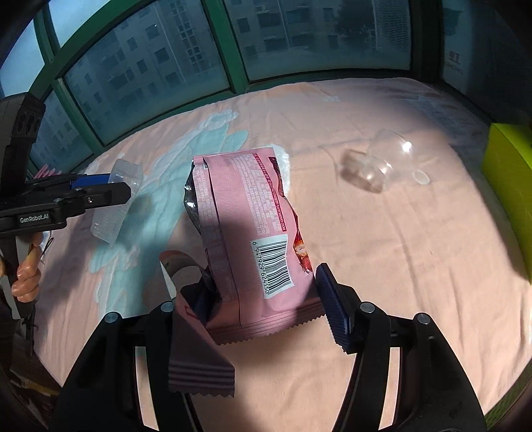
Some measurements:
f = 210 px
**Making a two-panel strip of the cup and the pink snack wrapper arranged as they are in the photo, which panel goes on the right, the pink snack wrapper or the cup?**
the cup

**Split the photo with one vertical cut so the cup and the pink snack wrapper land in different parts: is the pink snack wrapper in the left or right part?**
left

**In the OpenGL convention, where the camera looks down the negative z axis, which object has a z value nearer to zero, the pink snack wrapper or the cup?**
the pink snack wrapper

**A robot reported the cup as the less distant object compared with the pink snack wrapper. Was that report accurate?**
no

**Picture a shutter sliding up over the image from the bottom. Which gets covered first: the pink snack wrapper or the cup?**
the pink snack wrapper

